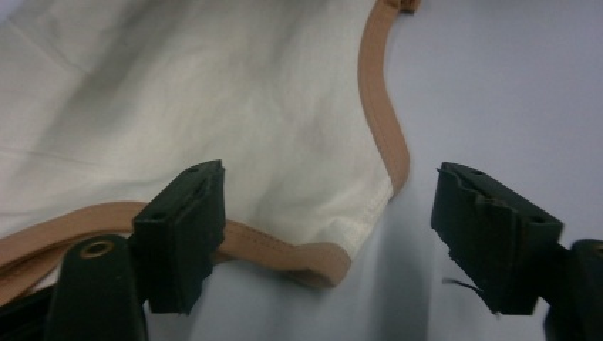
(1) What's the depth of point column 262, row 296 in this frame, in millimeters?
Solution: 111 mm.
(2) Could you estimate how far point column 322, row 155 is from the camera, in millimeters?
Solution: About 133 mm from the camera.
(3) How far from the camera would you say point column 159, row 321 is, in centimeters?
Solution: That's 9.7 cm.
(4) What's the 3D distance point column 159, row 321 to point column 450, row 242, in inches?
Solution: roughly 3.6 in
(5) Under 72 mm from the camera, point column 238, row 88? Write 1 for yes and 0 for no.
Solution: 0
